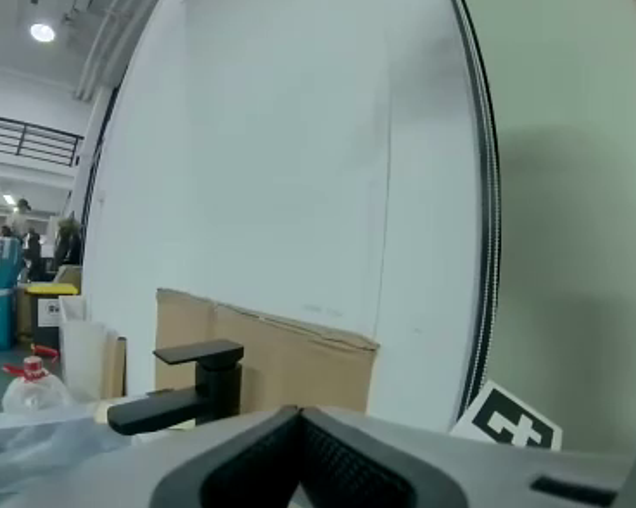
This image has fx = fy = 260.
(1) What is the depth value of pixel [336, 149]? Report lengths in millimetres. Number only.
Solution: 346
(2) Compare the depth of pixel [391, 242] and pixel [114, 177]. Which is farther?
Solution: pixel [114, 177]
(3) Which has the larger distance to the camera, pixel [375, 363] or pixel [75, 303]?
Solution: pixel [75, 303]
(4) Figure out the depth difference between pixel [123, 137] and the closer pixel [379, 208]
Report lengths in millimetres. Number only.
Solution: 1018
